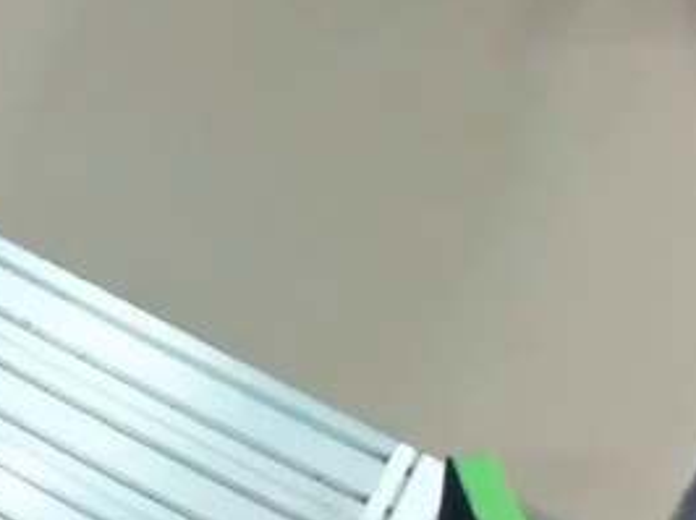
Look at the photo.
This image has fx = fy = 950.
<question>Less than 0.3 m from the camera: is that where the point at (338, 74) is?</question>
<answer>No</answer>
<question>The point at (506, 461) — depth (meters)? No need to be exact.</question>
<answer>0.49</answer>
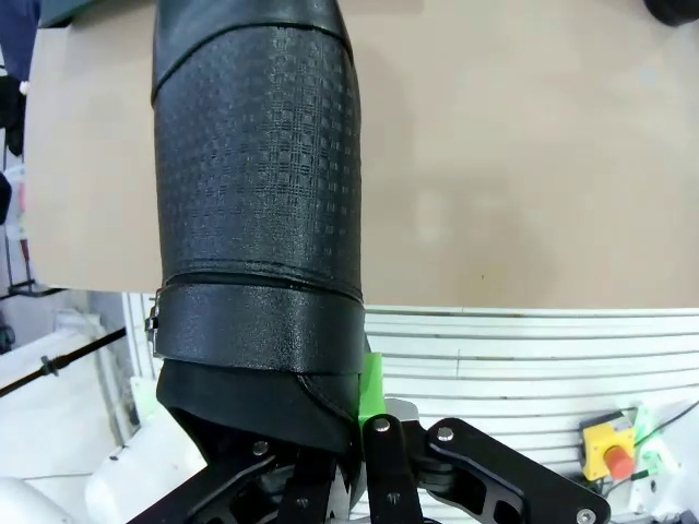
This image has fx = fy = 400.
<question>Less than 0.18 m from the camera: is that where the point at (644, 329) is?</question>
<answer>No</answer>
<question>The point at (113, 404) — depth (meters)? No need to be exact.</question>
<answer>1.62</answer>
